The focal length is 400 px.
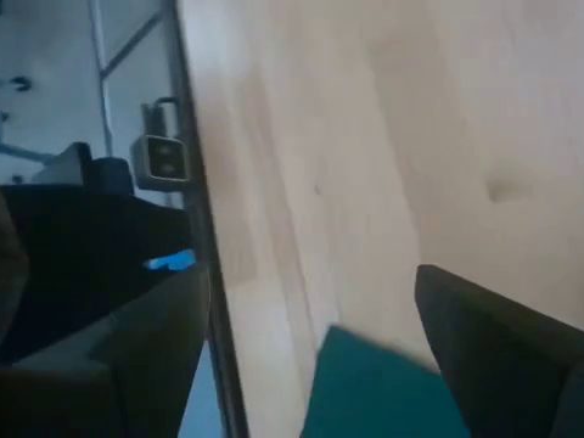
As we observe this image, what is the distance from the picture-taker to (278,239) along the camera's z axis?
1.106 ft

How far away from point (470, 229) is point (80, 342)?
0.226m

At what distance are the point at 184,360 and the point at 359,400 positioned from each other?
8.69 inches

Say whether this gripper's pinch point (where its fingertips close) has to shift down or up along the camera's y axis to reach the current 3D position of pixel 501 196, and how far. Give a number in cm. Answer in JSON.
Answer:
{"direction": "up", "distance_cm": 3.1}

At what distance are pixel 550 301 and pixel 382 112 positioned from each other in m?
0.156

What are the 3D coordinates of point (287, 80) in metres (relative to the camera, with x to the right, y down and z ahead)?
(-0.004, -0.119, 0.340)

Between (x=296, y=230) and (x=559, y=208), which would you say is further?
(x=296, y=230)

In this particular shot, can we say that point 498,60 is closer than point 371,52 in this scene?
Yes

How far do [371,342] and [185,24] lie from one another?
39.6cm

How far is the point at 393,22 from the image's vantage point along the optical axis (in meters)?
0.279

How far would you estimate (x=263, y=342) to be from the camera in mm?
342

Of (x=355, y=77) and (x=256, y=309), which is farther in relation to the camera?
(x=256, y=309)

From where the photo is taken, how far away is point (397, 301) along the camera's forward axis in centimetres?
26.5

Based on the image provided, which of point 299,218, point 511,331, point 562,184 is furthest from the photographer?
point 299,218

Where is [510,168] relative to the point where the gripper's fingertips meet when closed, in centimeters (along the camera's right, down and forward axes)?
(11.6, -4.6, 11.7)

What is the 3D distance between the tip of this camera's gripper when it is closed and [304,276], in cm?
20.9

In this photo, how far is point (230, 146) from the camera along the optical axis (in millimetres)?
385

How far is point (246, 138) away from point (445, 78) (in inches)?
7.28

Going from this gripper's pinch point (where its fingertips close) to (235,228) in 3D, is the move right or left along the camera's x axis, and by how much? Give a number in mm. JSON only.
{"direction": "left", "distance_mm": 62}

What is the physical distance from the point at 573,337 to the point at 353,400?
22.7cm

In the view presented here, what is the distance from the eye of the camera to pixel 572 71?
210mm

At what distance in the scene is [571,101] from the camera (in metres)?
0.210

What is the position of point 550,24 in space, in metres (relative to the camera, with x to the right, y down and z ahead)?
(0.142, -0.107, 0.217)

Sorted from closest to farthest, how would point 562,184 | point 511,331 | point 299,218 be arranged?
point 511,331 → point 562,184 → point 299,218

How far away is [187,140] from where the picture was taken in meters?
0.406

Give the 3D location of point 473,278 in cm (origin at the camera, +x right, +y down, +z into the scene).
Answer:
(10.7, 3.5, 23.5)

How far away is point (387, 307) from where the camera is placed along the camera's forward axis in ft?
0.882
